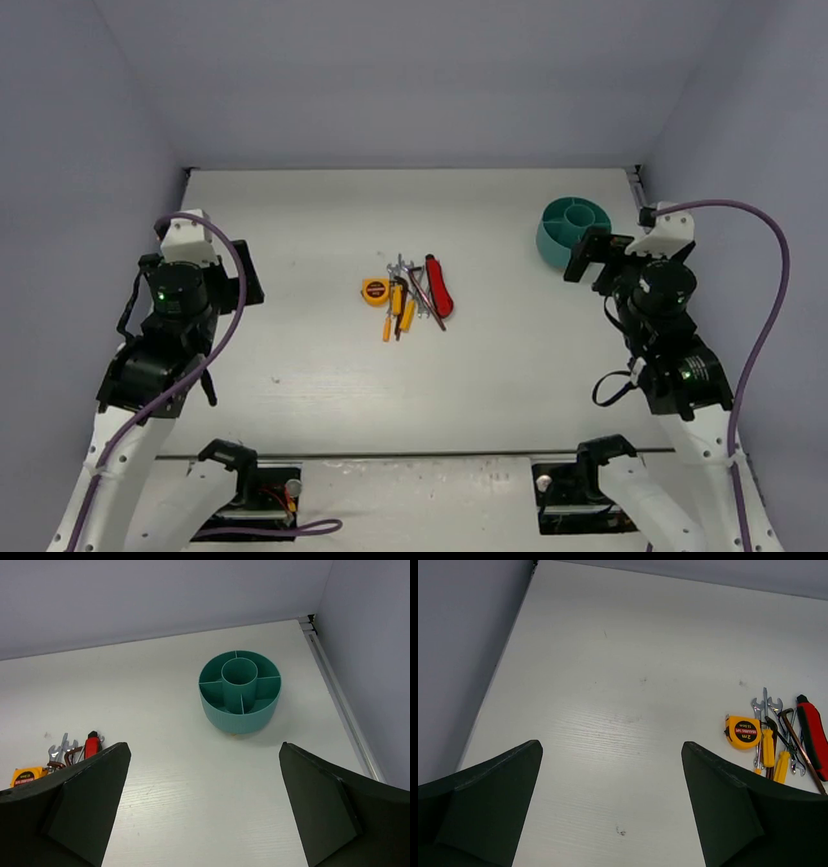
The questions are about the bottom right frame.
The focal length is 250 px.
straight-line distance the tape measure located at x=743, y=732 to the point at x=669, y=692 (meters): 0.15
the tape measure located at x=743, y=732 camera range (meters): 0.43
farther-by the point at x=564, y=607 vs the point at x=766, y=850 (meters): 0.48
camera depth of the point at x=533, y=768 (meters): 0.14
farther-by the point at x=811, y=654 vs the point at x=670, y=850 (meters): 0.14
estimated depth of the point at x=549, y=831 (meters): 0.39
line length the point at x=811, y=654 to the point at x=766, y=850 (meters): 0.60
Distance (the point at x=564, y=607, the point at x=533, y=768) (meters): 0.49
